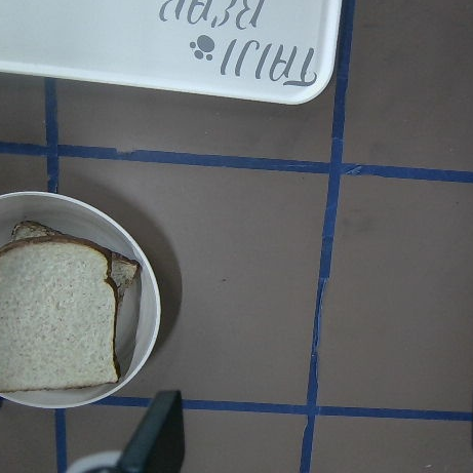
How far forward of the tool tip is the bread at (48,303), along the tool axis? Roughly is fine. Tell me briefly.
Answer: 23cm ahead.
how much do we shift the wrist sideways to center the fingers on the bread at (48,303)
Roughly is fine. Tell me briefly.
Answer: Roughly 21cm to the left for the bread at (48,303).
